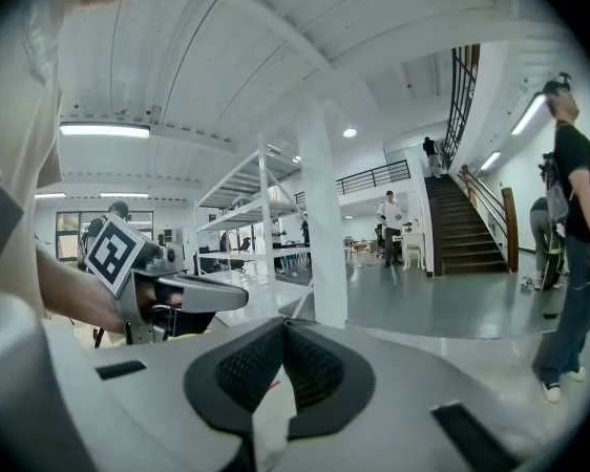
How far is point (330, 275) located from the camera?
1329 mm

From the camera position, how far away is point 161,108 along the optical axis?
1233 mm

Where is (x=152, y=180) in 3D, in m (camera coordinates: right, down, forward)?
(-3.327, -1.308, 2.794)

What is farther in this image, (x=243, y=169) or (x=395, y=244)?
(x=395, y=244)

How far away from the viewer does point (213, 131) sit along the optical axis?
1999 mm

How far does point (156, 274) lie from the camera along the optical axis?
13.8 cm

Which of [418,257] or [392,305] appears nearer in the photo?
[392,305]

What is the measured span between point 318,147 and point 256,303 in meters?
1.520

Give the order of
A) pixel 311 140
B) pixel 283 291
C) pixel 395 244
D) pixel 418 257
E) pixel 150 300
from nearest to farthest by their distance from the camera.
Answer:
pixel 150 300
pixel 311 140
pixel 283 291
pixel 418 257
pixel 395 244

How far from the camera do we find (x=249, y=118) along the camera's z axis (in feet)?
6.161

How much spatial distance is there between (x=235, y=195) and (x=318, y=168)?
135.1 centimetres

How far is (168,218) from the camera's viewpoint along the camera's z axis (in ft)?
13.641

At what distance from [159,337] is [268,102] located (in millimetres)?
2397

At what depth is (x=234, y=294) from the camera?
6.77 inches

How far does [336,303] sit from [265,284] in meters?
0.907

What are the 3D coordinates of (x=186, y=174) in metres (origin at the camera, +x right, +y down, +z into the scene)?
(-2.560, -1.468, 3.129)

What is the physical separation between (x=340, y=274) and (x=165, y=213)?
17.569 ft

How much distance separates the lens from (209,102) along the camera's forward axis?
56.30 inches

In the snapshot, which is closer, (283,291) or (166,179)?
(283,291)

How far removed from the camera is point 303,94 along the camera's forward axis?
140.8 cm

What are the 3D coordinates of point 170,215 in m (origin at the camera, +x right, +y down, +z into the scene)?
(-3.970, -0.656, 4.203)

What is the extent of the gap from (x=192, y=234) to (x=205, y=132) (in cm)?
371.8

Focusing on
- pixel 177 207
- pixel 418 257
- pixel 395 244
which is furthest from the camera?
pixel 177 207
